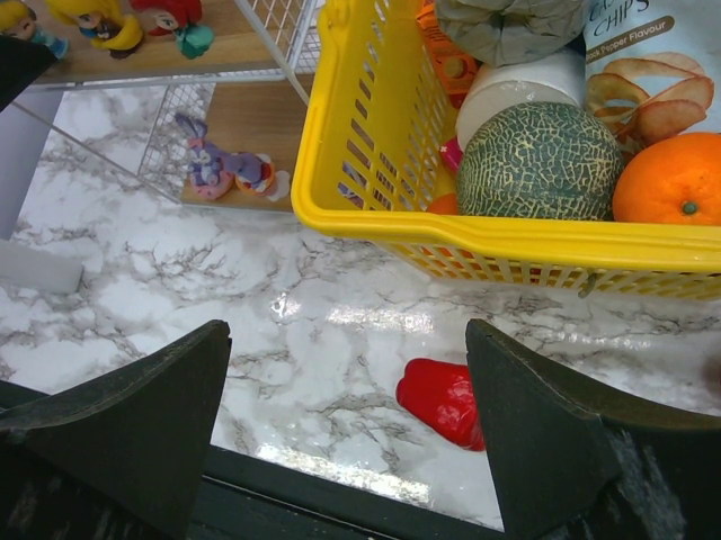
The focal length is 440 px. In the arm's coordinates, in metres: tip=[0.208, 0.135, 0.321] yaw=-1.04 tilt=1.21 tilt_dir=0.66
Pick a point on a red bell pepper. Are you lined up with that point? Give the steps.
Red bell pepper: at (434, 390)
Spot straight below the gripper: (450, 381)
Gap right in the image ≈ -0.014 m
Gap up in the image ≈ -0.007 m
Image right, in the arm's axes = (cos(yaw), sin(yaw)) = (cos(-1.04), sin(-1.04)) = (0.506, -0.862)
Image up, in the arm's axes = (-sin(yaw), cos(yaw)) = (0.862, 0.506)
Move = gap right × image right + gap up × image up = -0.014 × (0.506, -0.862) + (-0.007) × (0.862, 0.506) = (-0.013, 0.009) m
Goal = tip + move = (0.208, 0.135) + (-0.013, 0.009) = (0.195, 0.144) m
Length of the move = √((-0.013)² + 0.009²) = 0.016 m
Lined up (within 0.02 m)? 0.016 < 0.02, so yes
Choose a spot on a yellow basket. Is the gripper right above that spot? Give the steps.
Yellow basket: at (381, 117)
Spot straight below the gripper: (450, 381)
Gap right in the image ≈ -0.021 m
Gap up in the image ≈ 0.185 m
Image right, in the arm's axes = (cos(yaw), sin(yaw)) = (cos(-1.04), sin(-1.04)) = (0.506, -0.862)
Image up, in the arm's axes = (-sin(yaw), cos(yaw)) = (0.862, 0.506)
Move = gap right × image right + gap up × image up = -0.021 × (0.506, -0.862) + 0.185 × (0.862, 0.506) = (0.149, 0.112) m
Goal = tip + move = (0.208, 0.135) + (0.149, 0.112) = (0.357, 0.247) m
Length of the move = √(0.149² + 0.112²) = 0.186 m
Lined up (within 0.02 m)? 0.186 ≥ 0.02, so no
